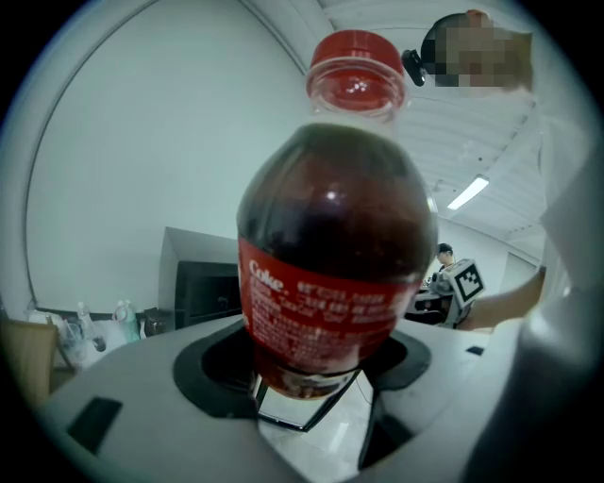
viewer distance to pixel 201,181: 25.0 in
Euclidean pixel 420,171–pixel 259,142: 105.8 in
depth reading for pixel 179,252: 10.0 in
